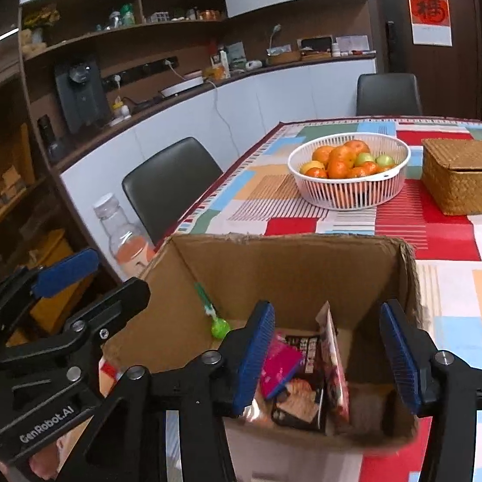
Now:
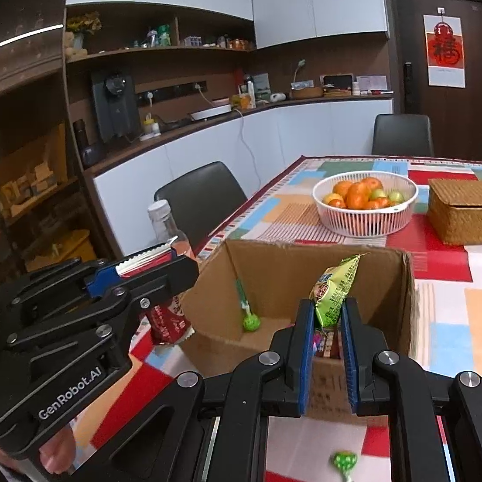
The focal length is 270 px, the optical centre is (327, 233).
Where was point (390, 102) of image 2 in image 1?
[373, 62]
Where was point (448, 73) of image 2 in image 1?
[433, 31]
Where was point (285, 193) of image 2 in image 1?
[260, 164]
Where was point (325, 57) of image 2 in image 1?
[302, 20]
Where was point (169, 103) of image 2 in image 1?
[138, 83]
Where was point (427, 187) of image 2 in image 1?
[420, 148]
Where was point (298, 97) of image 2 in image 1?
[275, 63]
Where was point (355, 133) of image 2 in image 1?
[336, 95]
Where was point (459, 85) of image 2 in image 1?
[446, 43]
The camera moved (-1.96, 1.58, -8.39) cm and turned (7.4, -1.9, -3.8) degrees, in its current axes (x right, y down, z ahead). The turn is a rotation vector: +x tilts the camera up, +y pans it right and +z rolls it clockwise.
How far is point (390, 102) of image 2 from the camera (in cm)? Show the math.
In image 1: (373, 62)
Lens distortion: too large to triangulate
Depth ≈ 172.3 cm
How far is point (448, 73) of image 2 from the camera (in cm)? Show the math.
In image 1: (433, 31)
Lens distortion: too large to triangulate
Depth ≈ 183.4 cm
